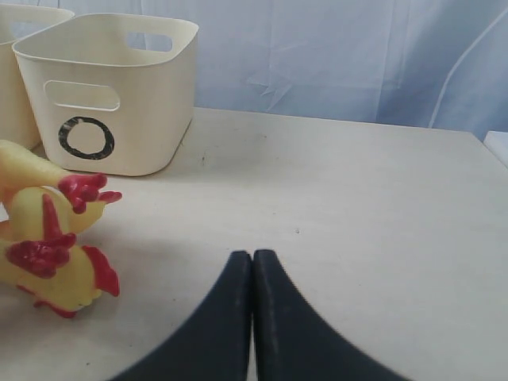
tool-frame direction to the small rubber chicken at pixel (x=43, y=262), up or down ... down
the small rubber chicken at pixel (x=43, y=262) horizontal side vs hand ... left
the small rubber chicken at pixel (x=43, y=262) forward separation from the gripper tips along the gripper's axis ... 111 mm
